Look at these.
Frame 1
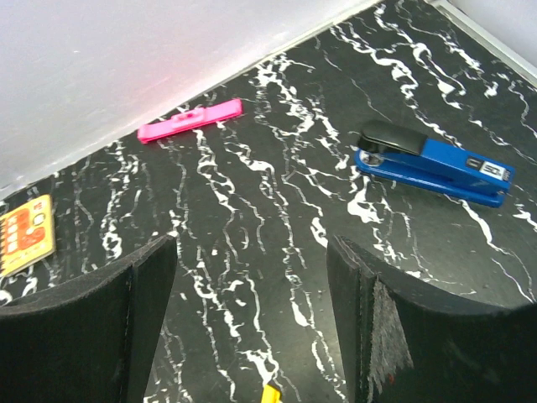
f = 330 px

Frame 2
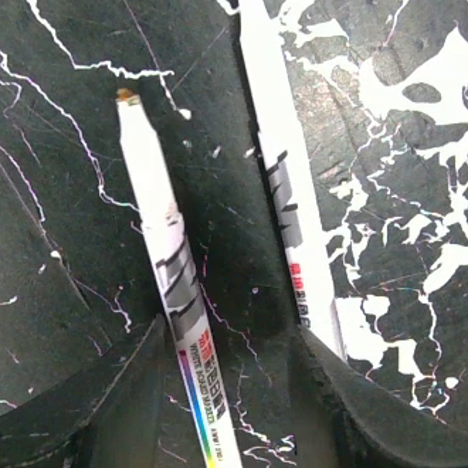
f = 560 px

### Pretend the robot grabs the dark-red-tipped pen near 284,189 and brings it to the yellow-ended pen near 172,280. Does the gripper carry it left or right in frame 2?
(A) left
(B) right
(A) left

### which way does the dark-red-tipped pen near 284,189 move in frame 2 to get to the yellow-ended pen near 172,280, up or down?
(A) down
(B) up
(A) down

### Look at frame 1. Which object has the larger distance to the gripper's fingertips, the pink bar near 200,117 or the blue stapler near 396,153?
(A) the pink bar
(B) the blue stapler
(A) the pink bar

